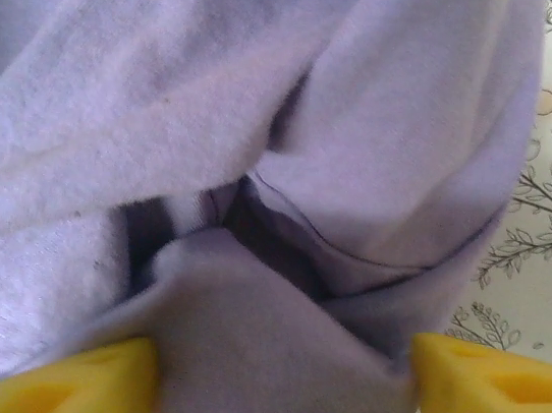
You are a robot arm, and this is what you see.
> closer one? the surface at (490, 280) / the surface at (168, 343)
surface at (168, 343)
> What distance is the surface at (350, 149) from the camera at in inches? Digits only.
3
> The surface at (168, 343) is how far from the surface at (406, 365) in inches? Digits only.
2
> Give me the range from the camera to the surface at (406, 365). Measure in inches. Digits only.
4
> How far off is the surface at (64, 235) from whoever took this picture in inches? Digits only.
3
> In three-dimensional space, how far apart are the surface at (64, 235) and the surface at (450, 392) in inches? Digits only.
3
